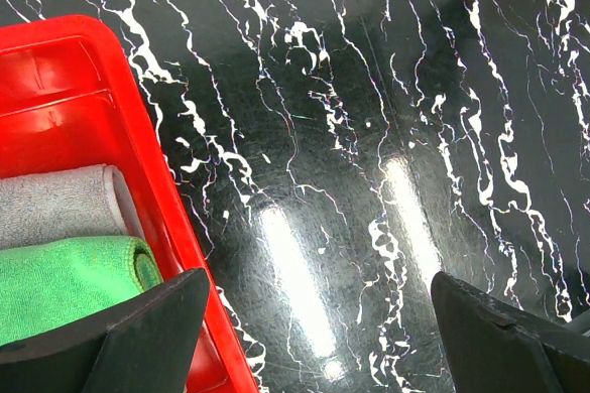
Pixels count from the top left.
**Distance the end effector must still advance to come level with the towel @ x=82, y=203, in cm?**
10.1 centimetres

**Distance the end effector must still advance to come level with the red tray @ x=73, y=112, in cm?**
17.2 centimetres

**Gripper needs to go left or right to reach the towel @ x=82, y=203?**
left

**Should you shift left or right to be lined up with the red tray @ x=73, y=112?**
left

